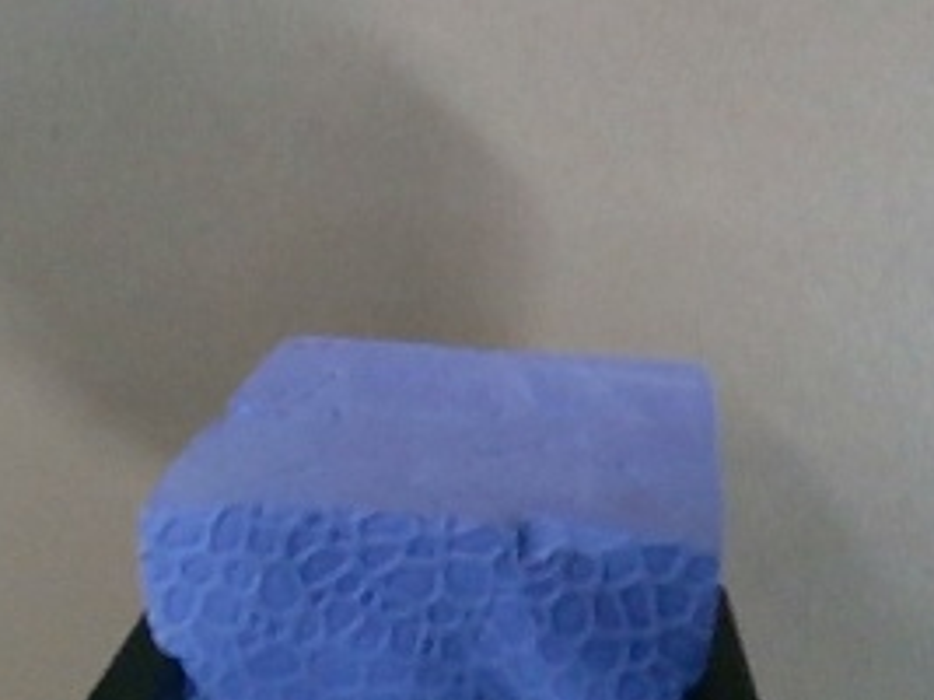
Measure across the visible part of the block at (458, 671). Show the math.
Actual span ≈ 5.1 cm
Opposite edges: (187, 671), (701, 671)
Span in the image = 701 - 187 = 514 px
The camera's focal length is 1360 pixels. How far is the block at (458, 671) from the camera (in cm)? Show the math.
Depth = focal length · actual span / span in the image = 1360 · 5.1 / 514 = 13.5 cm
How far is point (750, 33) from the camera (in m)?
0.236
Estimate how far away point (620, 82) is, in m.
0.238
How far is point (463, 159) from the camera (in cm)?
24.0
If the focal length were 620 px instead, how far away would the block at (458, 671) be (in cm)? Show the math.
Depth = focal length · actual span / span in the image = 620 · 5.1 / 514 = 6.2 cm
